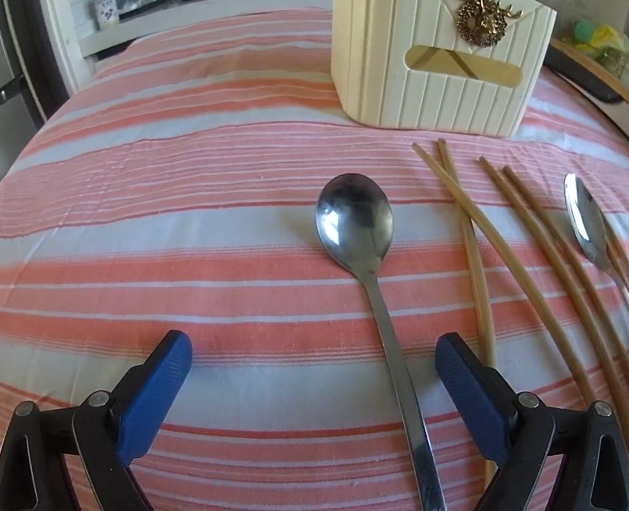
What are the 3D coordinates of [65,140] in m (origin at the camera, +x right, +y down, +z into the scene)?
(-0.246, -0.112, 0.210)

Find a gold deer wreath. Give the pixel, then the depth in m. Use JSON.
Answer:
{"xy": [482, 20], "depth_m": 0.125}

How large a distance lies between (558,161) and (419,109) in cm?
14.5

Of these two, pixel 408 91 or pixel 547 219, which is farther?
pixel 408 91

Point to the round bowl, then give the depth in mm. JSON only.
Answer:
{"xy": [354, 220], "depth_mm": 129}

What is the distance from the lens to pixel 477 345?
0.111m

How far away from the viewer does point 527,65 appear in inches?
5.85

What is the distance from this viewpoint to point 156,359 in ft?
0.281

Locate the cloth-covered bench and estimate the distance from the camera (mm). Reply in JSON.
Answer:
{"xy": [166, 200], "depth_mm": 158}

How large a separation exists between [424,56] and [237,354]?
19.7 cm

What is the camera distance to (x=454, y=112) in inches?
7.41

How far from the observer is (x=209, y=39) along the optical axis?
364mm

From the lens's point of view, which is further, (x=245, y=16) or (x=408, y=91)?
(x=245, y=16)

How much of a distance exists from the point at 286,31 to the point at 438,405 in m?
0.488

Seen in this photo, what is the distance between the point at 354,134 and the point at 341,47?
3.11 inches

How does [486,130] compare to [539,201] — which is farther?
[486,130]

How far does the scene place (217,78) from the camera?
0.253m

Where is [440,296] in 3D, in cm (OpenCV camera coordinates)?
(5.5, 1.8, 12.5)

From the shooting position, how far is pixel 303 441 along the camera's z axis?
0.301 feet

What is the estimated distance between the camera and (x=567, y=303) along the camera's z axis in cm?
12.0

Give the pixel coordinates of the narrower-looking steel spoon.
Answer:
(586, 220)
